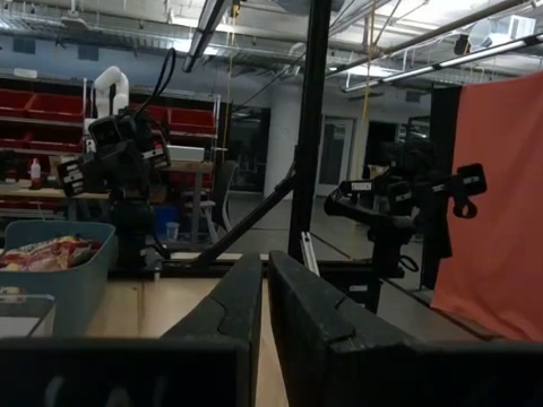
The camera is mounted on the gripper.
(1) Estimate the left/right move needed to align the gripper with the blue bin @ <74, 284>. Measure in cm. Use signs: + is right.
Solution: -21.2
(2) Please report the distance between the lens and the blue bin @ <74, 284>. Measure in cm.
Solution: 44.9
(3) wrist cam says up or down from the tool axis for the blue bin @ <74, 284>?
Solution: down
